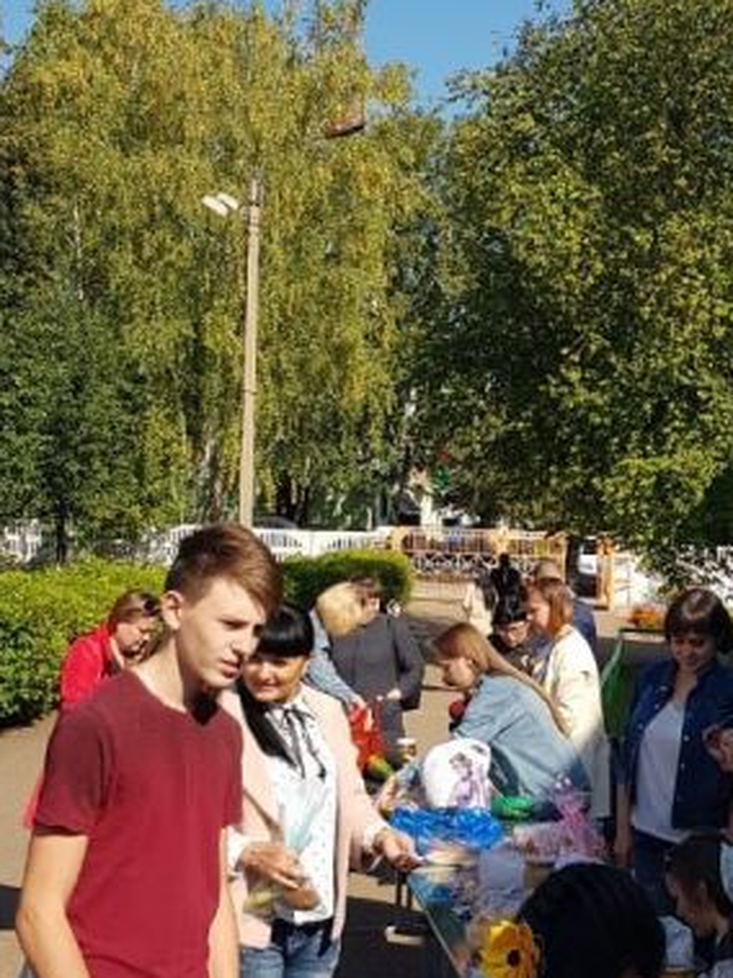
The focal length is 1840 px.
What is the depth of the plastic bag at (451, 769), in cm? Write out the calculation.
Edges: (418, 774), (491, 774)
Real size ≈ 29.6 cm
Apparent size = 491 − 418 = 73 px
Distance from the camera = focal length × real size ÷ apparent size = 1840 × 29.6 ÷ 73 = 746.1 cm
